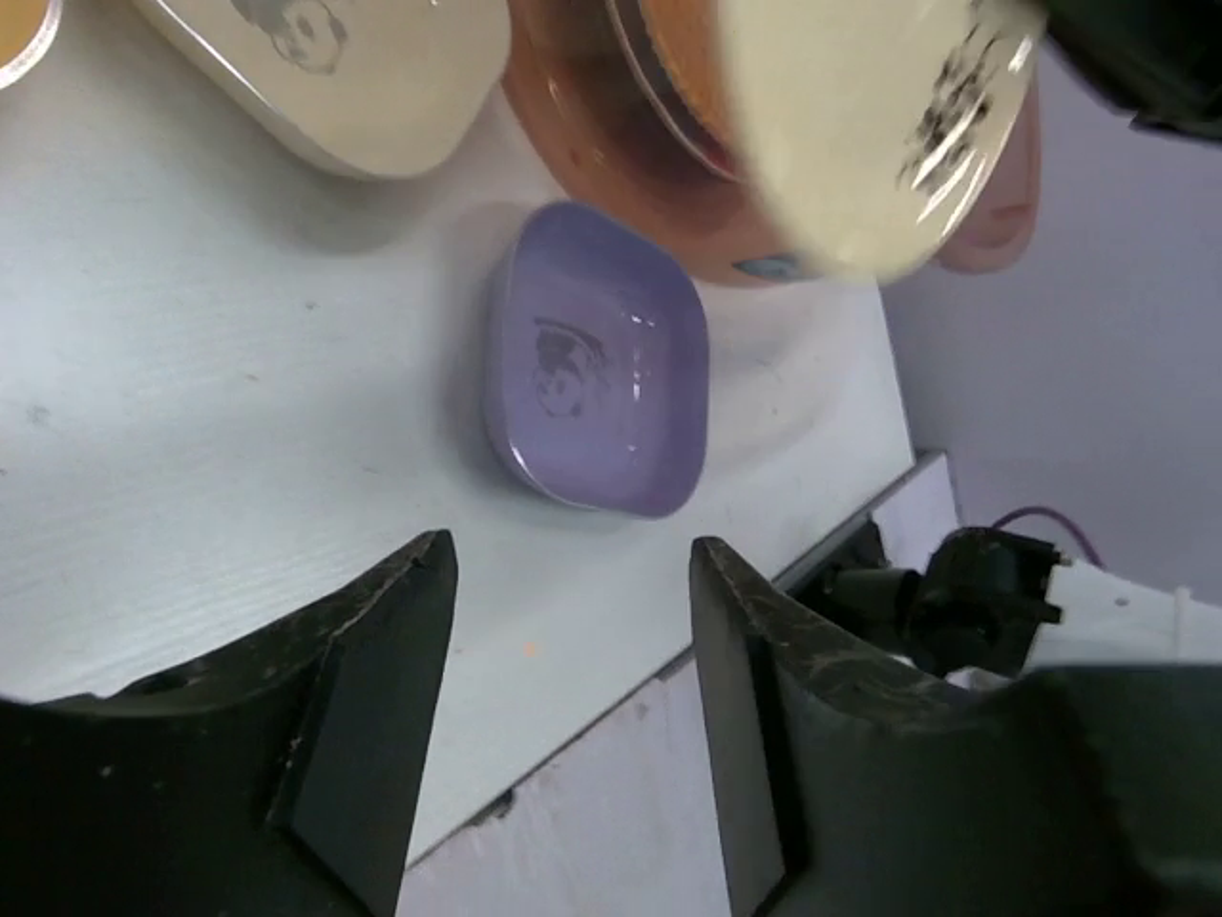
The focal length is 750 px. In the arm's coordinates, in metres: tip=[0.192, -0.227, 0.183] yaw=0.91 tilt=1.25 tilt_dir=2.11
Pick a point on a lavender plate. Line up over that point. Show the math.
Lavender plate: pixel (596, 400)
Going straight down, the gripper lands at: (232, 575)
Gap right in the image: about 0.171 m
Gap up in the image: about 0.099 m
Image right, in the arm's axes = (cos(yaw), sin(yaw)) = (cos(0.91), sin(0.91)) = (0.614, 0.790)
Image up, in the arm's axes = (-sin(yaw), cos(yaw)) = (-0.790, 0.614)
Move = gap right * image right + gap up * image up = 0.171 * (0.614, 0.790) + 0.099 * (-0.790, 0.614) = (0.027, 0.196) m
Target = tip + move = (0.192, -0.227) + (0.027, 0.196) = (0.219, -0.031) m
Length of the move = sqrt(0.027^2 + 0.196^2) = 0.198 m
Lined up already (within 0.02 m)? 0.198 >= 0.02, so no
